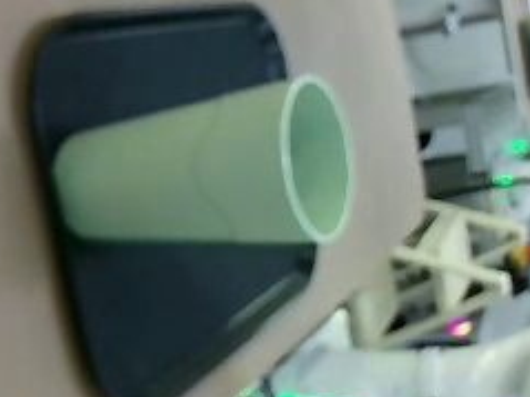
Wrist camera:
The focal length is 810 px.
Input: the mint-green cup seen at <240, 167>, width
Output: 72 mm
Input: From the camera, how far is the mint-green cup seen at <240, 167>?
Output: 394 mm
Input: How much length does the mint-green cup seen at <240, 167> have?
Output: 171 mm
